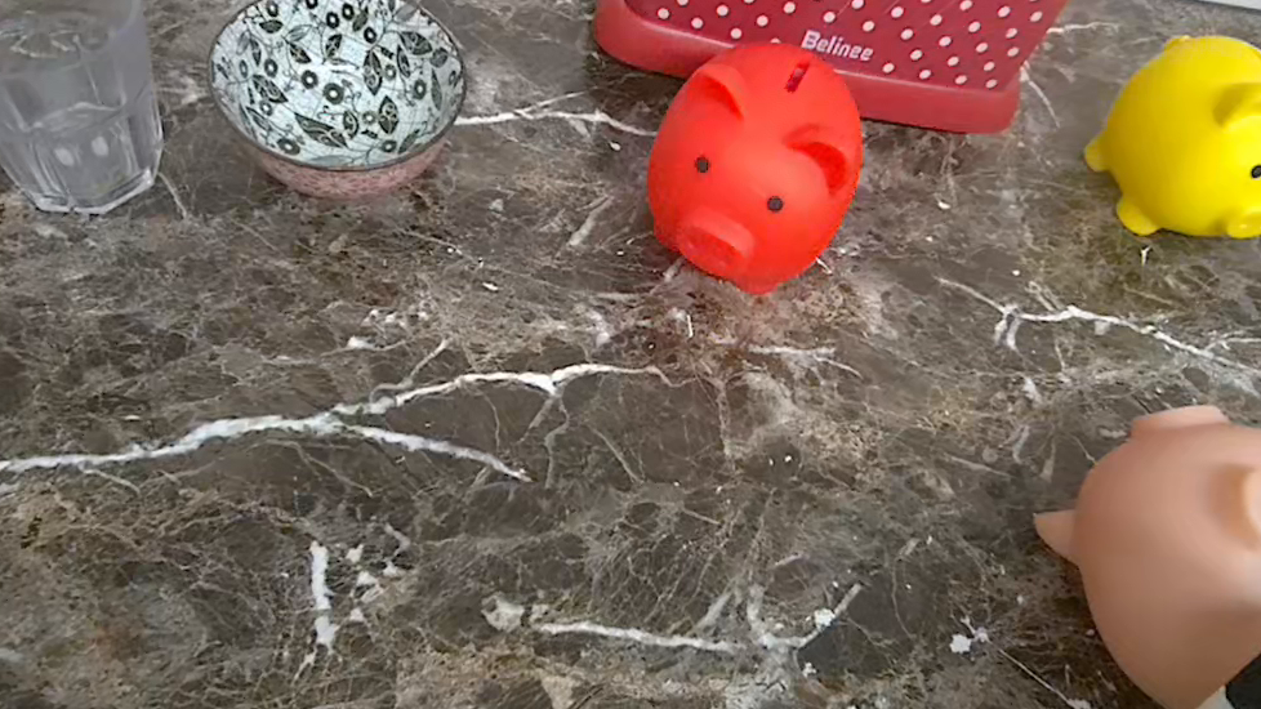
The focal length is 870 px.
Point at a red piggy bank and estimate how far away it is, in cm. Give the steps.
Position in the image: (751, 181)
Endpoints: (703, 269), (811, 55)
Size in the image = √((811 − 703)² + (269 − 55)²) = 240 px
Physical size ≈ 10.9 cm
Distance = focal length × physical size ÷ size in the image = 870 × 10.9 ÷ 240 = 39.5 cm
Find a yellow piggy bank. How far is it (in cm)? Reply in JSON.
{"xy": [1206, 148], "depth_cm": 49.8}
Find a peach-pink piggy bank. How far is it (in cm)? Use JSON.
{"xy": [1215, 535], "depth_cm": 32.7}
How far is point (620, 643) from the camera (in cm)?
35.4
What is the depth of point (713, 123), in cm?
39.6
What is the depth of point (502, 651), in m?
0.343
